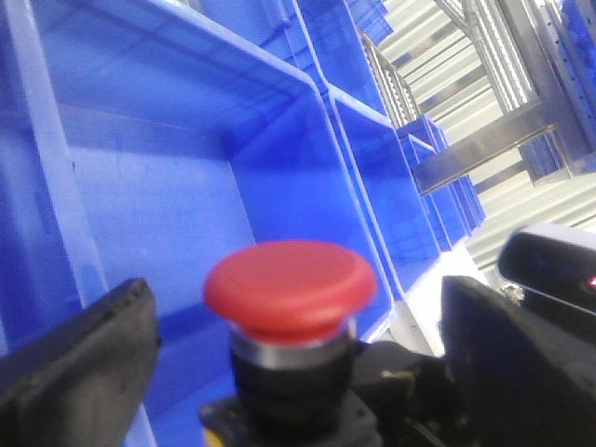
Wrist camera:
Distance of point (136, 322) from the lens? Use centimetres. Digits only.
9.2
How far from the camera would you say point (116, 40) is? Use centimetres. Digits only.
35.7
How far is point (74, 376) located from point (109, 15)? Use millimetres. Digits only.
316
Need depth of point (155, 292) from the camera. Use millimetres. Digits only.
455
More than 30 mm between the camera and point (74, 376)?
yes
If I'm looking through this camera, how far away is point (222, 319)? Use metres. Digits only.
0.525
